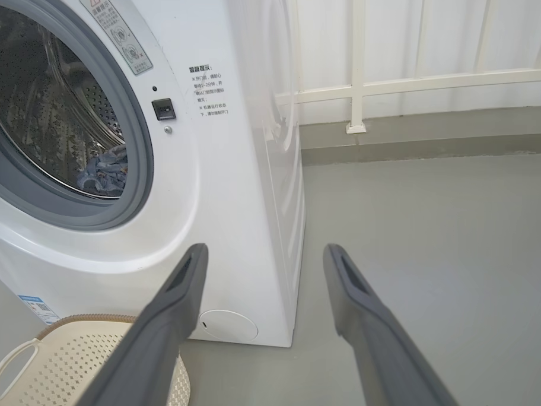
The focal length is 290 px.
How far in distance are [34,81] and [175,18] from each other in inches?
19.79

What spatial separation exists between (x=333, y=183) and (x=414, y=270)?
413 millimetres

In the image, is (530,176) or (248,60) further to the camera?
(530,176)

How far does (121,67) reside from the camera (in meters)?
0.275

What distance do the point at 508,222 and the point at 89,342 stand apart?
95.5cm

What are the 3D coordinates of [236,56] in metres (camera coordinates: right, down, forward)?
(-0.029, -0.125, 0.245)

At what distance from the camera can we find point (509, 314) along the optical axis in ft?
1.714

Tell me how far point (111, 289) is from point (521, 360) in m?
0.672

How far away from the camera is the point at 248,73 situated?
0.874 feet

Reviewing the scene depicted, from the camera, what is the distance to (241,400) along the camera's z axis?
460mm

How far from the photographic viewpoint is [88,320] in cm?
48.0

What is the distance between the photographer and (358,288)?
3.16 inches

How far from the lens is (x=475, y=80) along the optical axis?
0.953 metres

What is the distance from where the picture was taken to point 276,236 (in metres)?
0.389

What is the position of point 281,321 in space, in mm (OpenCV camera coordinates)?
(16, 185, 452)

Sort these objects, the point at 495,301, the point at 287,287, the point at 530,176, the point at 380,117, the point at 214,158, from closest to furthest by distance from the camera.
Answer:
the point at 214,158
the point at 287,287
the point at 495,301
the point at 530,176
the point at 380,117

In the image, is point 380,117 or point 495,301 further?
point 380,117
